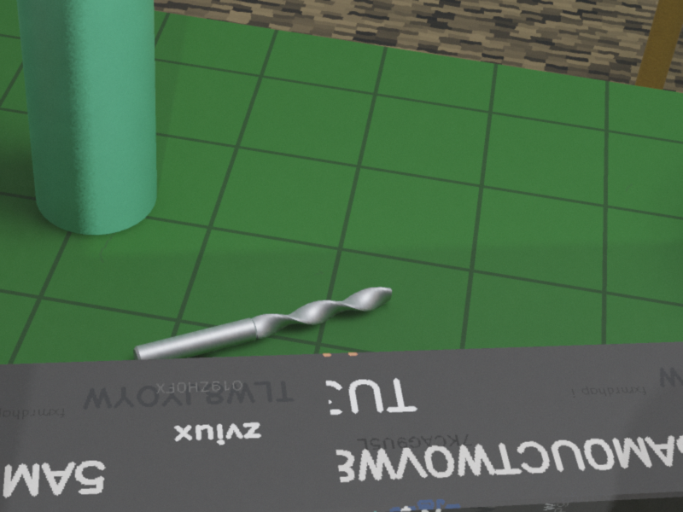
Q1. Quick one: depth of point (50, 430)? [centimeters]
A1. 27.8 centimetres

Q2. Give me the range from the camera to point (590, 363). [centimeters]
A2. 30.4 centimetres

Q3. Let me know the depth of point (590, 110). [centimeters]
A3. 43.7 centimetres

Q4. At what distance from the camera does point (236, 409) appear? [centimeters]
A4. 28.6 centimetres

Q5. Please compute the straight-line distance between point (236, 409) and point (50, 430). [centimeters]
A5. 3.8 centimetres

